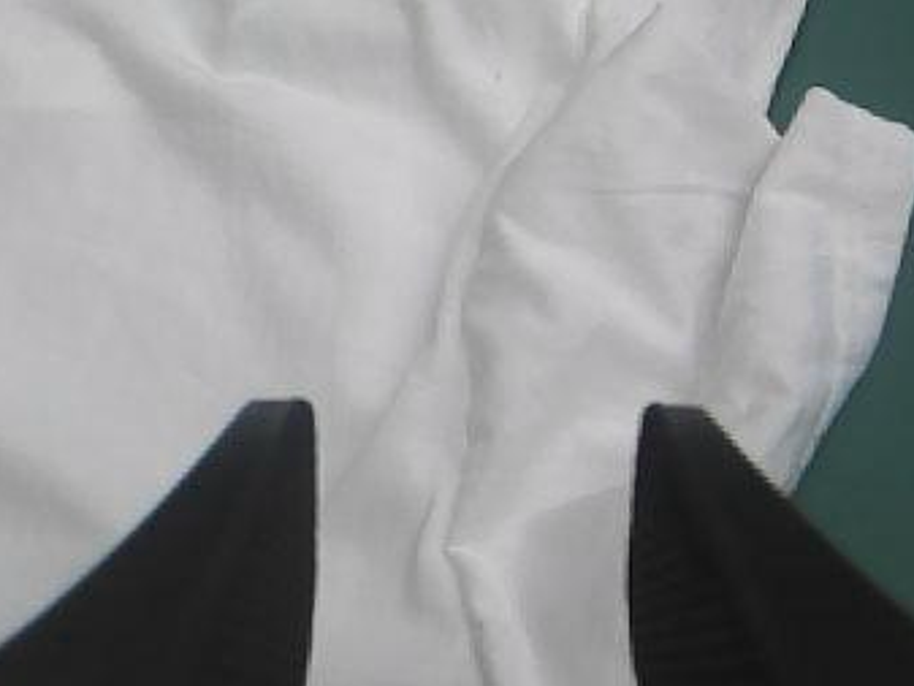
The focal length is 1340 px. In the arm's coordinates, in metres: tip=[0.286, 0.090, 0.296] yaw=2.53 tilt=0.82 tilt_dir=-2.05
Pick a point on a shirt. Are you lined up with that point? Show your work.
Shirt: at (475, 483)
Spot straight below the gripper: (580, 680)
Gap right in the picture ≈ -0.025 m
Gap up in the picture ≈ 0.045 m
Picture right, in the arm's axes = (cos(yaw), sin(yaw)) = (cos(2.53), sin(2.53)) = (-0.819, 0.574)
Picture up, in the arm's axes = (-sin(yaw), cos(yaw)) = (-0.574, -0.819)
Move = gap right × picture right + gap up × picture up = -0.025 × (-0.819, 0.574) + 0.045 × (-0.574, -0.819) = (-0.005, -0.051) m
Goal = tip + move = (0.286, 0.090) + (-0.005, -0.051) = (0.281, 0.039) m
Length of the move = √((-0.005)² + (-0.051)²) = 0.051 m
Lined up (within 0.02 m)? 0.051 ≥ 0.02, so no
